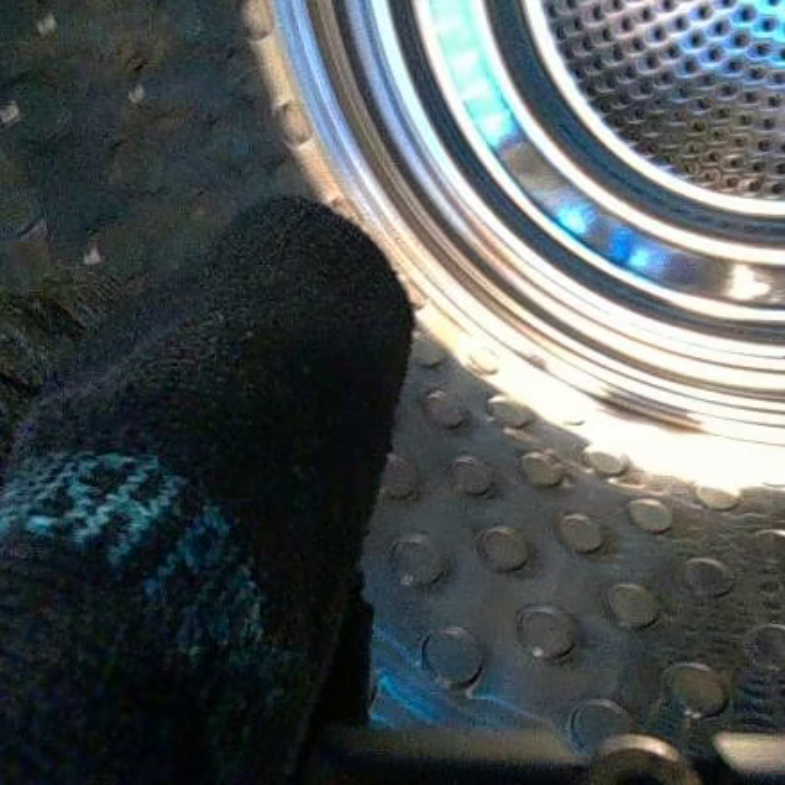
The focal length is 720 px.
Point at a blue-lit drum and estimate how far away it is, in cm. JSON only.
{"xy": [742, 70], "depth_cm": 42.8}
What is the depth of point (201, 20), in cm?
40.1
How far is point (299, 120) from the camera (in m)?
0.444
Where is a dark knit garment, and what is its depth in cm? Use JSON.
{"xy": [154, 555], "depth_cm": 5.6}
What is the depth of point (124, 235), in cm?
32.5
